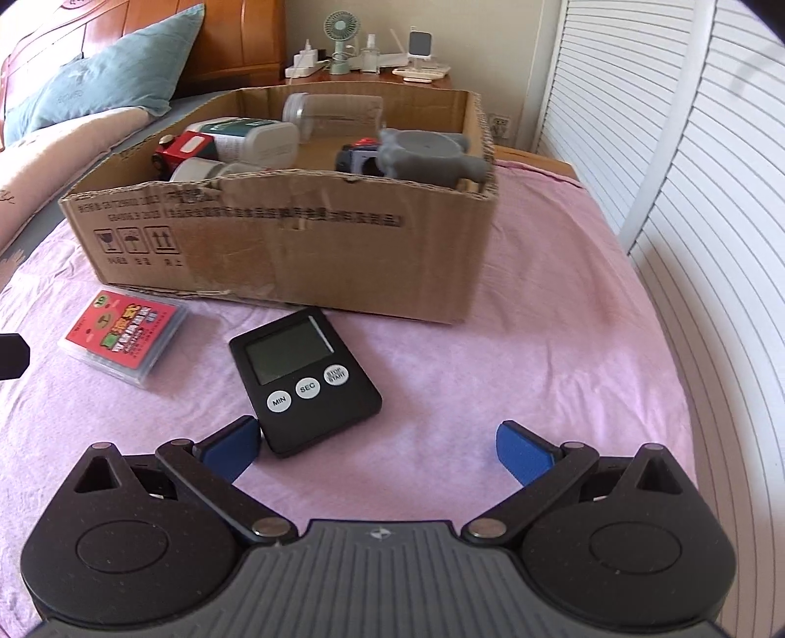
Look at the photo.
For the black timer at column 306, row 386, the width is 5.0 cm.
The distance separating the wooden nightstand at column 323, row 76 and the pink cloth at column 560, row 348 is roughly 102.6 cm.
In the comparison between the black timer at column 306, row 386 and the pink cloth at column 560, row 348, the closer to the camera is the black timer.
